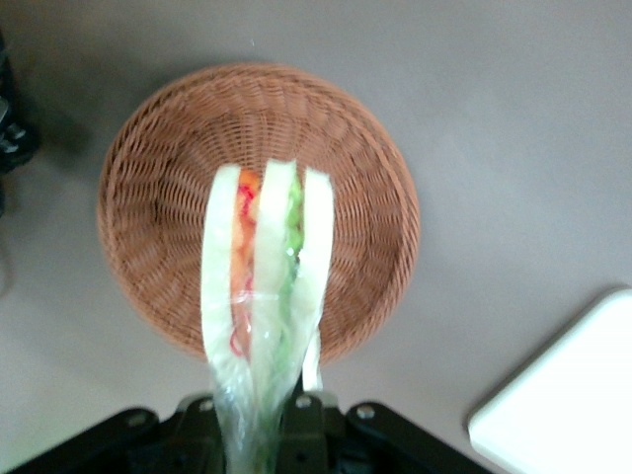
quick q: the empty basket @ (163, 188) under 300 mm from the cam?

no

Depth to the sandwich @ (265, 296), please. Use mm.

130 mm

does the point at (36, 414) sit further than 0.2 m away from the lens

yes

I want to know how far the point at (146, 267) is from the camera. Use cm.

38.8 cm

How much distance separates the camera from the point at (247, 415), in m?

0.115 m

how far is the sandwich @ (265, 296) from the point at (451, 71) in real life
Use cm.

31.7 cm

